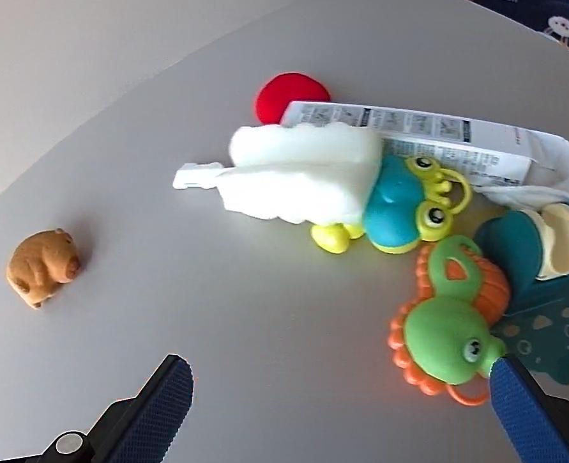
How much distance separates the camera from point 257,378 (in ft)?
0.55

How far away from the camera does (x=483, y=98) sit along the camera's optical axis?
26.3 cm

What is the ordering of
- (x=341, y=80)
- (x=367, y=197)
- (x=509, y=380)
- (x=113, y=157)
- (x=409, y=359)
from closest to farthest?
1. (x=509, y=380)
2. (x=409, y=359)
3. (x=367, y=197)
4. (x=113, y=157)
5. (x=341, y=80)

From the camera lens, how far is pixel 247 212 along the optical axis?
0.20 meters

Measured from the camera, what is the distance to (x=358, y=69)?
0.29 metres

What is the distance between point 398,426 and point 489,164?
141 millimetres

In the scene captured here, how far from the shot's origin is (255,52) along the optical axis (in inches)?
12.37

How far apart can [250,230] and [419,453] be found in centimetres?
13.9

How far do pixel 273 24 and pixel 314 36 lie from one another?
0.05 meters

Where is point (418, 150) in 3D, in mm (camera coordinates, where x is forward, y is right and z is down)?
(198, 70, -44)

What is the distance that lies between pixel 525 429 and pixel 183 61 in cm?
34.9

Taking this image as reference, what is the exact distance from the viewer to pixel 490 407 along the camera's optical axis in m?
0.14

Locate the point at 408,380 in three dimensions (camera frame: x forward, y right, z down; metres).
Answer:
(0.144, 0.049, 0.059)

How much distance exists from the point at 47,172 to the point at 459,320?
0.29 metres

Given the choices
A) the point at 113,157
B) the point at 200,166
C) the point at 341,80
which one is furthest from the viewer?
the point at 341,80

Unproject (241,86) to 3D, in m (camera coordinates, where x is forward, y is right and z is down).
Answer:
(0.286, -0.035, -0.110)

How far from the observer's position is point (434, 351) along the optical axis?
0.14m

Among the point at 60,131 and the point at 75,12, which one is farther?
the point at 60,131

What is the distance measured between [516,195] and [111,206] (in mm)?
234

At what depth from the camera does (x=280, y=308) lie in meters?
0.18

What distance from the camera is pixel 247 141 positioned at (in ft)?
0.66

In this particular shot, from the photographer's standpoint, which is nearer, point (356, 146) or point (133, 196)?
point (356, 146)

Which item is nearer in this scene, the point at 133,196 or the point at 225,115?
the point at 133,196
